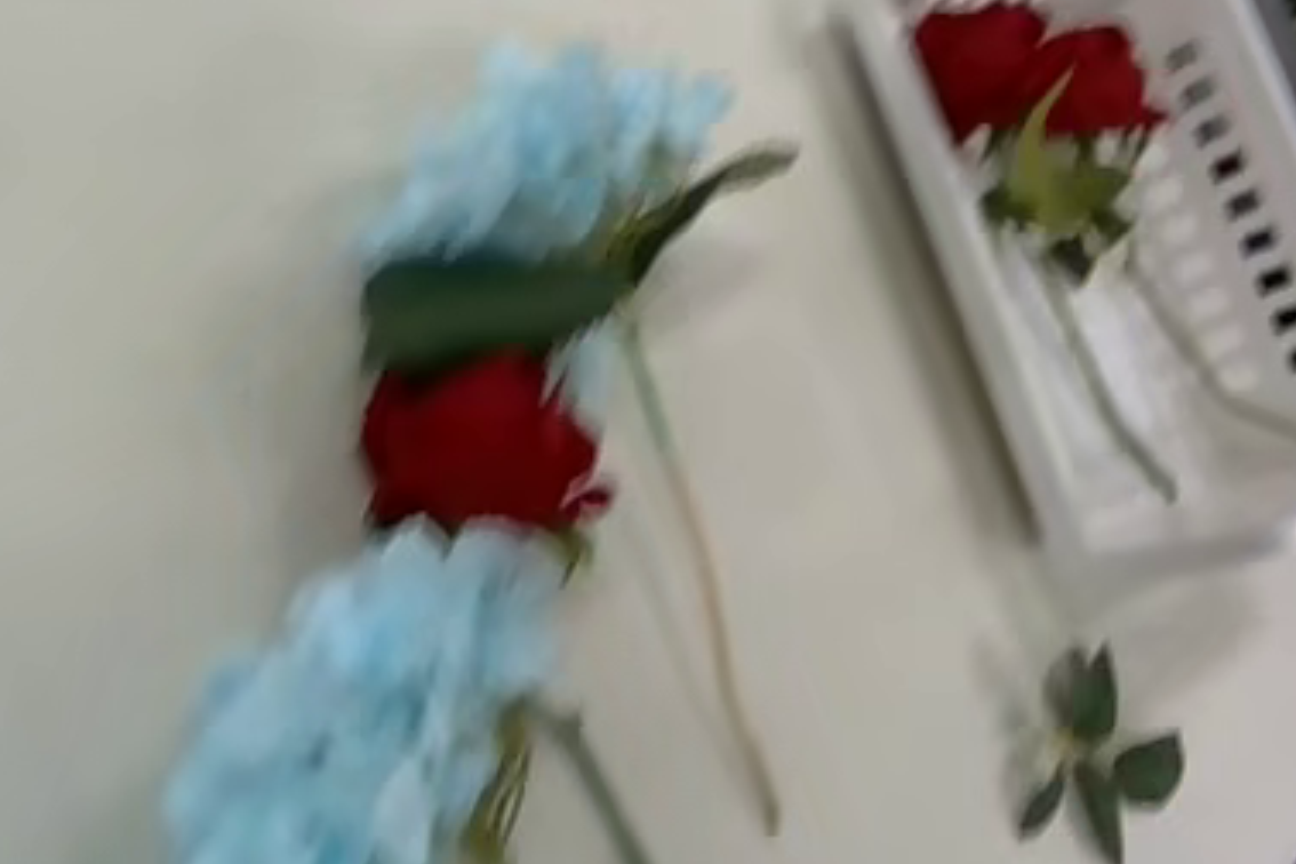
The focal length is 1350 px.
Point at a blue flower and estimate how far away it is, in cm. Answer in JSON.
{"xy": [310, 821], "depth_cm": 35.0}
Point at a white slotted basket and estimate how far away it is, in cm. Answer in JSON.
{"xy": [1236, 210], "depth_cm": 81.4}
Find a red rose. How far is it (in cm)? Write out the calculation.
Position in the image: (488, 440)
Opposite edges: (361, 442), (591, 442)
Apparent size = 591 - 361 = 230 px
Actual size ≈ 7.8 cm
Depth = focal length · actual size / apparent size = 1350 · 7.8 / 230 = 45.8 cm
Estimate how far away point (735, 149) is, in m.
0.65
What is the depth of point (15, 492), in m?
0.40
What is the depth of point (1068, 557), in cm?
65.8
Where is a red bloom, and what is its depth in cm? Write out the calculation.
Position in the image: (972, 66)
Opposite edges: (974, 13), (1010, 123)
Apparent size = √((1010 - 974)² + (123 - 13)²) = 116 px
Actual size ≈ 6.0 cm
Depth = focal length · actual size / apparent size = 1350 · 6.0 / 116 = 69.8 cm
